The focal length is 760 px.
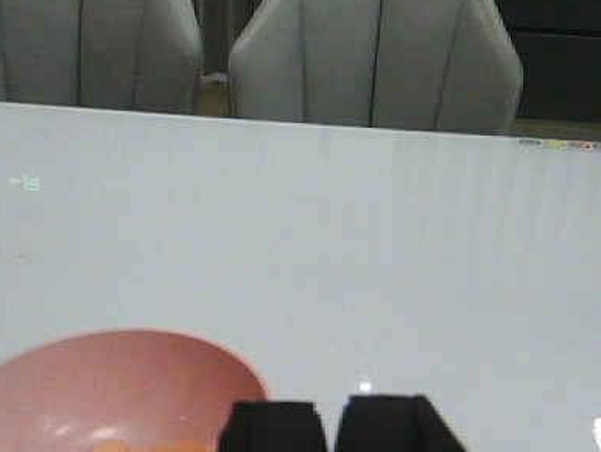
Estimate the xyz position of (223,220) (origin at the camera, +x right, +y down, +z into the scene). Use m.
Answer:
(-0.065, -0.005, 0.644)

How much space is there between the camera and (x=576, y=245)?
2.069ft

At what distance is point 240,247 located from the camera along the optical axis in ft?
1.973

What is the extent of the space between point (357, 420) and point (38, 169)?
0.685 m

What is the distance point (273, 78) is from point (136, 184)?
23.84 inches

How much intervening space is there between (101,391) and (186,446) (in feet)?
0.174

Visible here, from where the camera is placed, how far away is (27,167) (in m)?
0.741

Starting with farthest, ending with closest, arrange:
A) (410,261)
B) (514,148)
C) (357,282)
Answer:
(514,148), (410,261), (357,282)

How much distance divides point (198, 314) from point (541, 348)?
22.2 cm

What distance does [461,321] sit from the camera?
20.06 inches

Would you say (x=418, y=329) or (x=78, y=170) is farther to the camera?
(x=78, y=170)

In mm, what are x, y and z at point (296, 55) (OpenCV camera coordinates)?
(-6, -285, 1294)

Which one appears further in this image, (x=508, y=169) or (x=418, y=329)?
(x=508, y=169)

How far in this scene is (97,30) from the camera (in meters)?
1.381

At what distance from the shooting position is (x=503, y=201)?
71.4 cm

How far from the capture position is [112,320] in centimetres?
49.2

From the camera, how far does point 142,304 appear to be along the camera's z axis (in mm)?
512

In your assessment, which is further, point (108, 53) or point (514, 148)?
point (108, 53)

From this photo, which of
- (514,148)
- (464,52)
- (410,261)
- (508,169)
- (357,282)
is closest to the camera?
(357,282)

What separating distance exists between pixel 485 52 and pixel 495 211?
1.961 feet

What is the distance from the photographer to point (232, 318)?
1.642 feet

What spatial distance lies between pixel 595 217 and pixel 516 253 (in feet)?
0.404

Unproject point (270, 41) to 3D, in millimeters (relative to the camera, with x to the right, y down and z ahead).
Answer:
(-49, -301, 1262)
